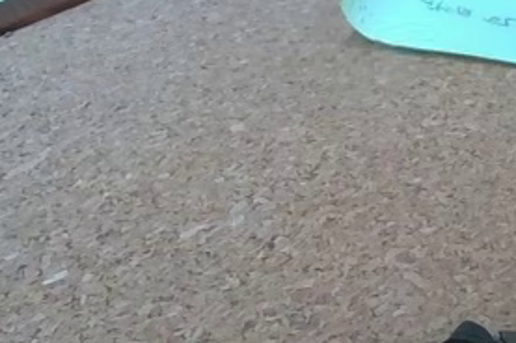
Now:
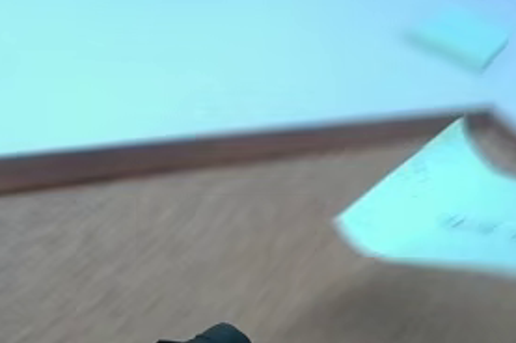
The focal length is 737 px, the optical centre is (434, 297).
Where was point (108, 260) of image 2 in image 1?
[16, 85]
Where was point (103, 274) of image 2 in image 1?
[13, 98]
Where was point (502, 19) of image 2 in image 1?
out of view
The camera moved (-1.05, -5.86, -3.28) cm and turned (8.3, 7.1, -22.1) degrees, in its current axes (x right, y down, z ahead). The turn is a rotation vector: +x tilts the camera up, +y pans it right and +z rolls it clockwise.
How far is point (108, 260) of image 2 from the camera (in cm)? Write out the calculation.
In image 1: (16, 85)
Lens distortion: too large to triangulate
Estimated depth ≈ 21.5 cm
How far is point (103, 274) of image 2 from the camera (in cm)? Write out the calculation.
In image 1: (13, 98)
Lens distortion: too large to triangulate
Estimated depth ≈ 21.0 cm
